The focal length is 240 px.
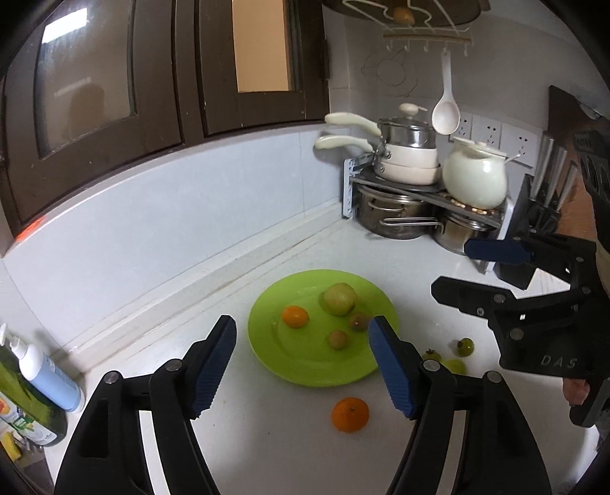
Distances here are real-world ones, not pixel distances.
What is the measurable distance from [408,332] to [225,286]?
33.4cm

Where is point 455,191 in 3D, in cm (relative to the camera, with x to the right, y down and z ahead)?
(31.0, -13.7, 39.0)

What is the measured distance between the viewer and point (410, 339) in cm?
30.9

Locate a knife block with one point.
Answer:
(534,229)

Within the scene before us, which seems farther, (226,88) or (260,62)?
(260,62)

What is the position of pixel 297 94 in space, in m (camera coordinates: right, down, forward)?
(-0.012, -0.390, 0.457)

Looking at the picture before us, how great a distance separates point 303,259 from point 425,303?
257 millimetres

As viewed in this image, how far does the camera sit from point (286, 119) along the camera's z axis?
1.540ft

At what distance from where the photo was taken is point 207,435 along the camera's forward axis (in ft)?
0.672

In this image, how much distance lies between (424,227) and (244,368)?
0.504 metres

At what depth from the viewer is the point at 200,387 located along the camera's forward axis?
0.068 metres

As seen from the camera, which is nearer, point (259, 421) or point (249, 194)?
point (259, 421)

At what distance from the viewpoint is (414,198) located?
45.4cm

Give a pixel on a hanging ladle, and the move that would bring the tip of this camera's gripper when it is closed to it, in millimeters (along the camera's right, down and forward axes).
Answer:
[445, 110], offset (325, -371, 250)

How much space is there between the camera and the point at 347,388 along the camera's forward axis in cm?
25.8

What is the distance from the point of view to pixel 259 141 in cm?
38.0

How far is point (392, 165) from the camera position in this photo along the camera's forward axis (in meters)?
0.467

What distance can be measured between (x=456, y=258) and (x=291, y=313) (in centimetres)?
40.2

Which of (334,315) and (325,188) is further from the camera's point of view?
(325,188)
